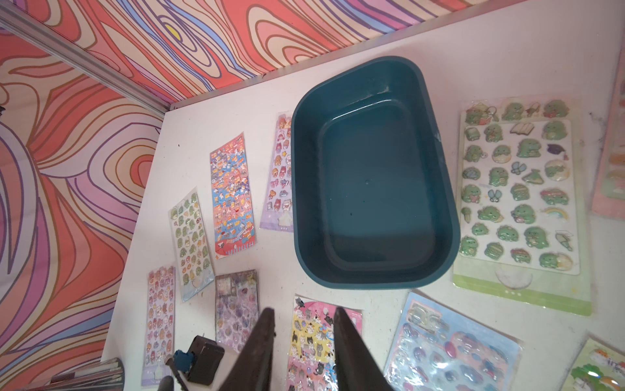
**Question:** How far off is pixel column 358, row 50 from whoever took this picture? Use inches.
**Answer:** About 15.2 in from the camera.

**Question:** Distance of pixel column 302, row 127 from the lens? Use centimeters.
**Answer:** Its depth is about 33.2 cm.

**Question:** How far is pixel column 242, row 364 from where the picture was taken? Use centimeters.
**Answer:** Roughly 6.4 cm from the viewpoint.

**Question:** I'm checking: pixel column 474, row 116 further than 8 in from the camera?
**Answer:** yes

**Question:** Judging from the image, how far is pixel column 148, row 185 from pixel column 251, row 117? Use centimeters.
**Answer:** About 35.9 cm, straight-line.

